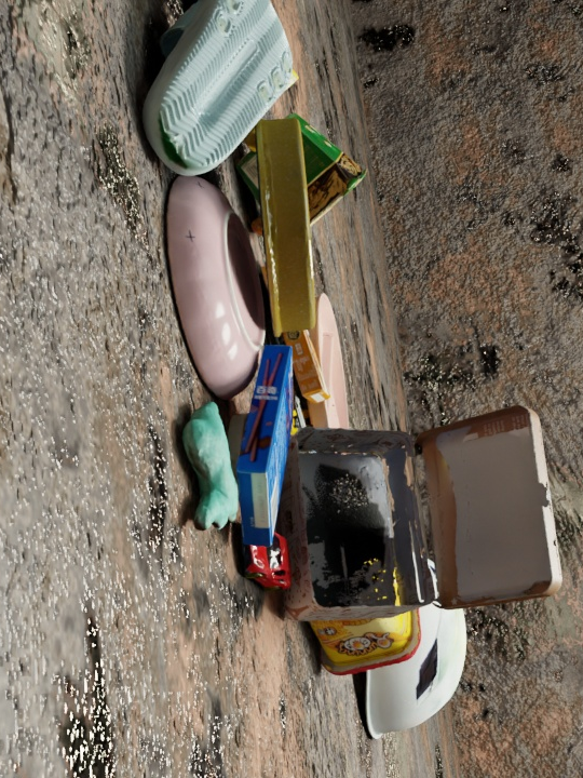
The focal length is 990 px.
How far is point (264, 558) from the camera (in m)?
0.84
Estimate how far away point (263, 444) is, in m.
0.81
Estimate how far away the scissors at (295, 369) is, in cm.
108.2
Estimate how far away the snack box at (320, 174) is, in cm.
108.9
